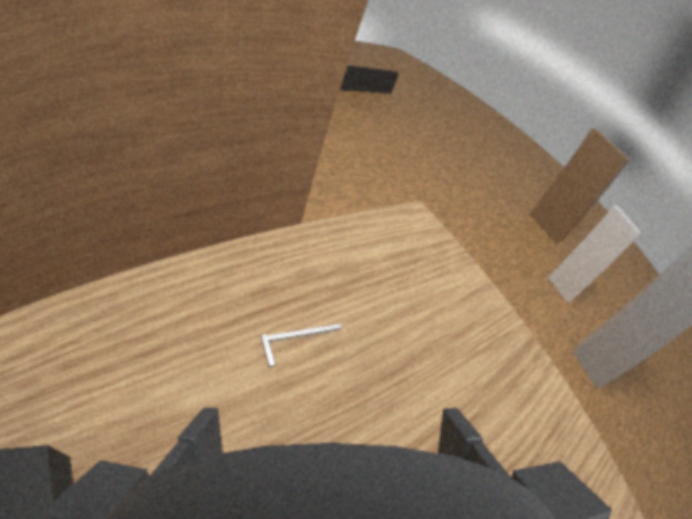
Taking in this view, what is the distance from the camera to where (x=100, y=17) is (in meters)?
0.298

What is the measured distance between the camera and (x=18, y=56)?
0.836 feet

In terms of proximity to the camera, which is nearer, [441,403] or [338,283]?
[441,403]

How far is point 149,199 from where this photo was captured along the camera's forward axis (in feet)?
1.840

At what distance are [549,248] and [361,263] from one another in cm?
220.5

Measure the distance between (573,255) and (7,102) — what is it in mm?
2244

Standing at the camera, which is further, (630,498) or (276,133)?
(276,133)

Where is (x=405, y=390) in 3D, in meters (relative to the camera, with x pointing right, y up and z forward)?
(0.056, -0.119, 0.304)

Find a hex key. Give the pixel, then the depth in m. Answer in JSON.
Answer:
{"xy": [289, 337], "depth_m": 0.303}

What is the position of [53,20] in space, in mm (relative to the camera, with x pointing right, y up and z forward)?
(-345, 315, 257)

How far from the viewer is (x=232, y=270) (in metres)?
0.339

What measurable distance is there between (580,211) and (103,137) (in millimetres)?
2503

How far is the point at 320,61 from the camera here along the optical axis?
553 millimetres

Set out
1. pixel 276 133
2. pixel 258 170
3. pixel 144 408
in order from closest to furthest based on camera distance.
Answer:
pixel 144 408 < pixel 276 133 < pixel 258 170

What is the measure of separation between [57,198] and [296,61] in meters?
0.450

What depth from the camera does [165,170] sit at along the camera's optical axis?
0.541m

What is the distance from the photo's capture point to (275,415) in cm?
25.5

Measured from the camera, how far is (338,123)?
7.702ft

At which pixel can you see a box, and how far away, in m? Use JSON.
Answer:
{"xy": [15, 503], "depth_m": 0.110}
